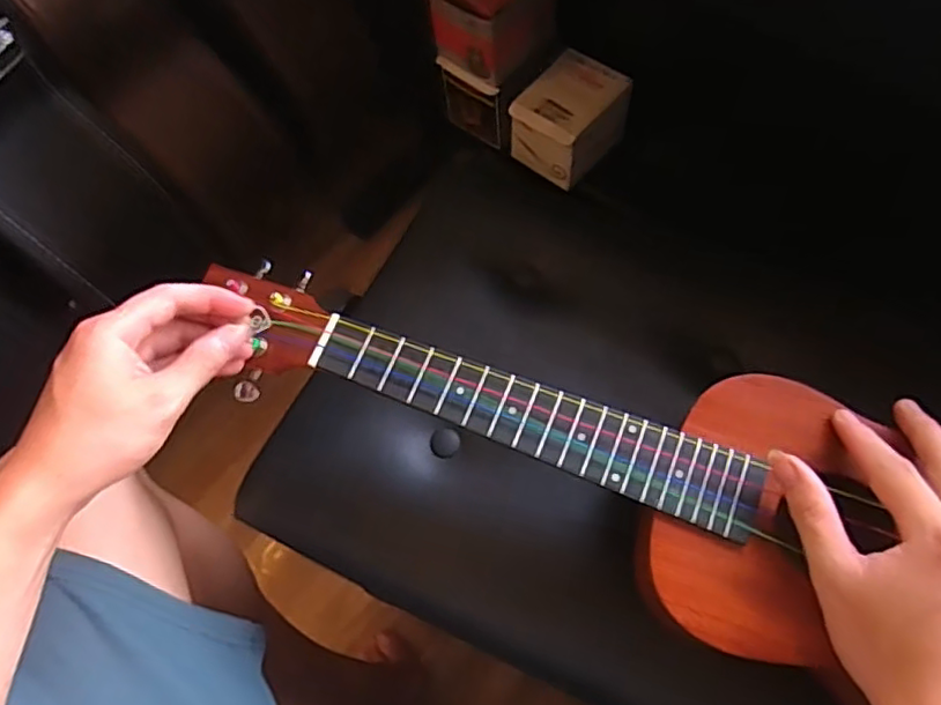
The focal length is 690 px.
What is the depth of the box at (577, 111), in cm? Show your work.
Endpoints: (616, 71), (523, 164)
Actual size ≈ 20.2 cm
Size in the image = sqrt((616 - 523)^2 + (164 - 71)^2) = 132 px
Depth = focal length * actual size / size in the image = 690 * 20.2 / 132 = 105.6 cm
